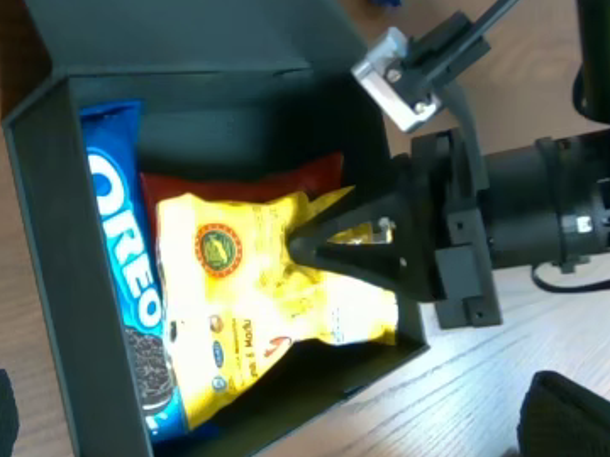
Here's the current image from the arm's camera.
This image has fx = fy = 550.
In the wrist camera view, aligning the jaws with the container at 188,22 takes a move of 3.6 centimeters to the left and 3.4 centimeters up.
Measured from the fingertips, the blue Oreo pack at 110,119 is 20.6 centimeters away.
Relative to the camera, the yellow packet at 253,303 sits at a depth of 29.1 centimeters.
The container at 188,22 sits 26.6 centimeters from the camera.
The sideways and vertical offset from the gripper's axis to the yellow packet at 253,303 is 0.5 centimeters to the left and 10.3 centimeters down.
